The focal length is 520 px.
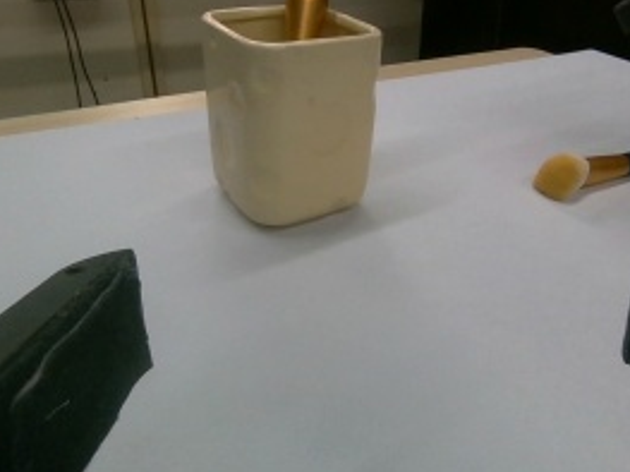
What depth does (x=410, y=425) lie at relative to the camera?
7.97 inches

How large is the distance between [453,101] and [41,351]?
49.1cm

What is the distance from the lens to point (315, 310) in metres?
0.254

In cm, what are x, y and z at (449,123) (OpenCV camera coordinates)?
(12.0, -10.0, 45.8)

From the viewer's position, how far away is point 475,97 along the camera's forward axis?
0.514 m

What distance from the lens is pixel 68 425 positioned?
0.234ft

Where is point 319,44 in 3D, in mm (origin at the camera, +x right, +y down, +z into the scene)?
(3, -94, 254)

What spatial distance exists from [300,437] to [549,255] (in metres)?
0.186

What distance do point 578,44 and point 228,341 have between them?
1314mm

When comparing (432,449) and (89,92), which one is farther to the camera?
(89,92)

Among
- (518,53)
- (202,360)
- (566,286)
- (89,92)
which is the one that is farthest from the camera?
(89,92)

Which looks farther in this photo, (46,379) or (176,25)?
(176,25)

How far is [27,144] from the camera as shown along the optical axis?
1.285ft

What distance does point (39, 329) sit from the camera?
6.8 cm

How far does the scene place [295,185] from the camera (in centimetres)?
29.1

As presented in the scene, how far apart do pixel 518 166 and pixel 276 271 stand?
0.727 ft

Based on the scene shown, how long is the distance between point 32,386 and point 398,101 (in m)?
0.472

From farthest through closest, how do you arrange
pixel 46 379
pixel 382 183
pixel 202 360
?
pixel 382 183
pixel 202 360
pixel 46 379

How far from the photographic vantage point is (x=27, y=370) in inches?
2.50

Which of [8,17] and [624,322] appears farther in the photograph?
[8,17]

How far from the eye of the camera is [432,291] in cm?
26.9

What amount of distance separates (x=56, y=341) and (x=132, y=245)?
23.6 cm

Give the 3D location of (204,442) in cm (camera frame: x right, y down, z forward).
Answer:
(-4.1, 7.7, 19.4)
